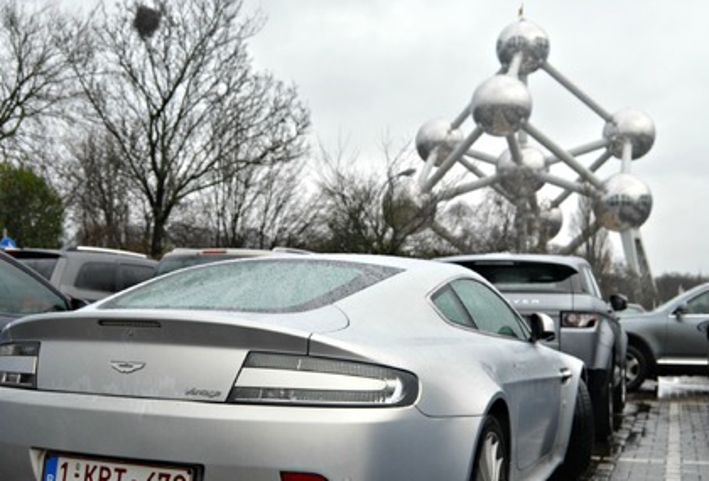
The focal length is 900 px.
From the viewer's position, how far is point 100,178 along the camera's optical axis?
34.0 metres

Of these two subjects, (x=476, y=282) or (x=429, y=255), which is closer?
(x=476, y=282)

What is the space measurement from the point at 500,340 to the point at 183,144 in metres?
23.2

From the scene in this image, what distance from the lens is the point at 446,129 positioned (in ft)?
156

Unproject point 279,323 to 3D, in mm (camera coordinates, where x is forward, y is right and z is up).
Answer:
(3043, -254, -280)

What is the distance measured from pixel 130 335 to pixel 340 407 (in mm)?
801

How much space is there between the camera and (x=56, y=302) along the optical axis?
19.6ft

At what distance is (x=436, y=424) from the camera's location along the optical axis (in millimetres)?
3053

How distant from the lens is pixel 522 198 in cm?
3967

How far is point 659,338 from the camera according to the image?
13162mm

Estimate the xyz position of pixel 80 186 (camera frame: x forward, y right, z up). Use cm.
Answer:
(3466, -1052, 207)

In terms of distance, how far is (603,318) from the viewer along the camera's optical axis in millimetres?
7967

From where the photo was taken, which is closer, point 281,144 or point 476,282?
point 476,282

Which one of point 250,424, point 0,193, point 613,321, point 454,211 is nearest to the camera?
point 250,424

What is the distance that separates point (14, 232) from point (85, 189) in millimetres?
7620

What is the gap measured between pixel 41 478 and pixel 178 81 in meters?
24.5

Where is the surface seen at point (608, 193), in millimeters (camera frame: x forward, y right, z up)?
(43012, 12031, 2226)

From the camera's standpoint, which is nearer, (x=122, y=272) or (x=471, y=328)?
(x=471, y=328)

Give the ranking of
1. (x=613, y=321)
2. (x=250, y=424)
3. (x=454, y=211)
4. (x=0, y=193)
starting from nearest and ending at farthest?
(x=250, y=424)
(x=613, y=321)
(x=0, y=193)
(x=454, y=211)

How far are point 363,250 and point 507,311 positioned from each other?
67.7 feet

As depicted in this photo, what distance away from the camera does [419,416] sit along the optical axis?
2977 mm

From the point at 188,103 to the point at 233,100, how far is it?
135 cm

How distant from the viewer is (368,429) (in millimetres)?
2812
